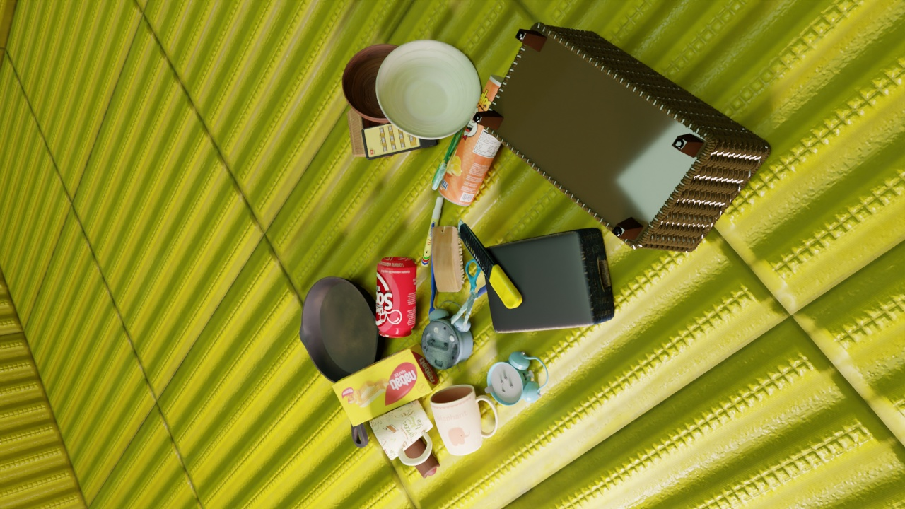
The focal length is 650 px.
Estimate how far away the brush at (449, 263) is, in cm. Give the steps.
Opposite edges: (444, 225), (450, 292)
Actual span across the line of sight ≈ 11.9 cm
Span in pixels = √((450 − 444)² + (292 − 225)²) = 67 px
Depth = focal length × actual span / span in pixels = 650 × 11.9 / 67 = 115.4 cm
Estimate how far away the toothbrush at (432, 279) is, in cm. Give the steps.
Opposite edges: (434, 226), (432, 321)
Actual span across the line of sight ≈ 17.2 cm
Span in pixels = √((434 − 432)² + (321 − 226)²) = 95 px
Depth = focal length × actual span / span in pixels = 650 × 17.2 / 95 = 117.7 cm
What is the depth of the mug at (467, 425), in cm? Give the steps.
Opposite edges: (449, 386), (475, 451)
Actual span across the line of sight ≈ 12.3 cm
Span in pixels = √((475 − 449)² + (451 − 386)²) = 70 px
Depth = focal length × actual span / span in pixels = 650 × 12.3 / 70 = 114.2 cm
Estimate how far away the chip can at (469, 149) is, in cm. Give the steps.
Opposite edges: (502, 78), (444, 198)
Actual span across the line of sight ≈ 21.9 cm
Span in pixels = √((502 − 444)² + (198 − 78)²) = 133 px
Depth = focal length × actual span / span in pixels = 650 × 21.9 / 133 = 107.0 cm
